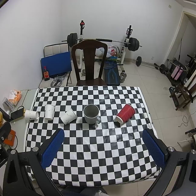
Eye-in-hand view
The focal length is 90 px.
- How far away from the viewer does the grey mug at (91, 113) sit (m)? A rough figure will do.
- Estimated at 0.52 meters.
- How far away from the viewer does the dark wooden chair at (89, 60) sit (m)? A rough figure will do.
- Estimated at 1.01 meters.
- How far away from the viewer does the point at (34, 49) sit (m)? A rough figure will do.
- Estimated at 0.81 meters.
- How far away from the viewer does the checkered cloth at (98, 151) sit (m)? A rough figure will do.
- Estimated at 0.43 meters.
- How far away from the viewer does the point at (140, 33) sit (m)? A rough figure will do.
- Estimated at 1.60 meters.
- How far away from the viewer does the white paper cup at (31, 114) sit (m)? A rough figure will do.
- Estimated at 0.47 meters.
